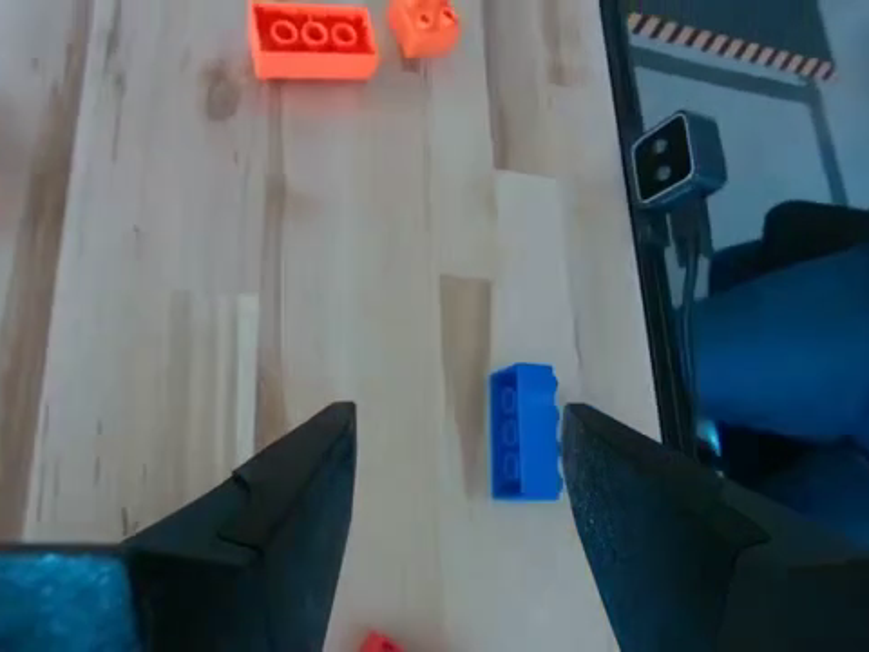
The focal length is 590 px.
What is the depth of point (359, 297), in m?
0.302
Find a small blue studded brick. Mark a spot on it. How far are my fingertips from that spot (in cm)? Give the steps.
Where the fingertips would meet: pixel (469, 434), depth ≈ 11.0 cm
Small blue studded brick: pixel (520, 430), depth ≈ 27.9 cm
Ahead = object depth − fingertip depth = 27.9 − 11.0 = 16.9 cm
Right of the fingertips ≈ 4.0 cm
Down from the fingertips ≈ 2.8 cm
Straight-line distance = √(ahead² + right² + down²) = √(16.9² + 4.0² + 2.8²) = 17.6 cm
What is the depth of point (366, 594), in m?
0.266
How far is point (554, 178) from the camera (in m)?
0.363
